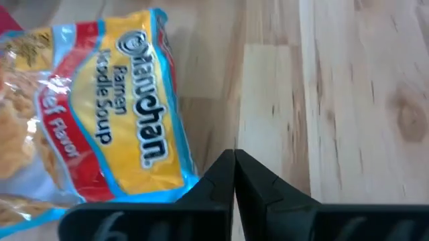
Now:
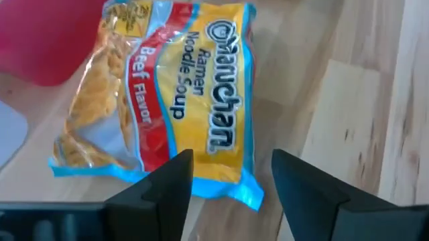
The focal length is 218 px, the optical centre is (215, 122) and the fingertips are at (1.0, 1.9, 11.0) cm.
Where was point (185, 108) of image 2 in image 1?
[111, 131]
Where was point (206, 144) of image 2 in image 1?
[141, 161]
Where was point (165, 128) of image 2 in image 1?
[95, 156]
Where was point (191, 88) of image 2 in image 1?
[112, 109]
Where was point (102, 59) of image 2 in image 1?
[6, 104]
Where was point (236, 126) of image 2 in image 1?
[166, 134]
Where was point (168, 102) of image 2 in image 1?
[92, 129]
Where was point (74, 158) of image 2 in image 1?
[4, 218]
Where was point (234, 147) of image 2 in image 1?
[168, 154]
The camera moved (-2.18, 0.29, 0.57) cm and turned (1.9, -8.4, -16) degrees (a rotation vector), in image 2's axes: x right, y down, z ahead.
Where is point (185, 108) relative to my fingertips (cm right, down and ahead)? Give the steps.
In image 1: (111, 131)
Lens distortion: small
With the camera's turn undone = (111, 131) rotated by (-1.9, 8.4, 16) degrees = (148, 114)
Parallax in x = 148 − 185 = -37 px
Pixels from centre = 148 − 215 = -67 px
Depth = (focal length × move right − pixels from centre × move ahead) / parallax = (218 × (-2.18) − (-67) × 0.57) / (-37) = (-475.24 − (-38.19)) / (-37) = -437.05 / (-37) = 11.8 cm
Right of the camera = (x − centre x) × depth / focal length = (185 − 215) × 11.8 / 218 = -1.6 cm
Down from the camera = (y − centre y) × depth / focal length = (108 − 122) × 11.8 / 218 = -0.8 cm
Offset = (right, down, depth) − fingertips = (-1.6, -0.8, 11.8) − (1.0, 1.9, 11.0) = (-2.6, -2.7, 0.8) cm
Between the fingers? no
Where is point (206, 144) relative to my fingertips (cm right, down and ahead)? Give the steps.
In image 1: (141, 161)
Lens distortion: small
With the camera's turn undone = (141, 161) rotated by (-1.9, 8.4, 16) degrees = (166, 150)
Parallax in x = 166 − 206 = -40 px
Pixels from centre = 166 − 215 = -49 px
Depth = (focal length × move right − pixels from centre × move ahead) / parallax = (218 × (-2.18) − (-49) × 0.57) / (-40) = (-475.24 − (-27.93)) / (-40) = -447.31 / (-40) = 11.2 cm
Right of the camera = (x − centre x) × depth / focal length = (206 − 215) × 11.2 / 218 = -0.5 cm
Down from the camera = (y − centre y) × depth / focal length = (144 − 122) × 11.2 / 218 = 1.1 cm
Offset = (right, down, depth) − fingertips = (-0.5, 1.1, 11.2) − (1.0, 1.9, 11.0) = (-1.5, -0.8, 0.2) cm
Between the fingers? yes
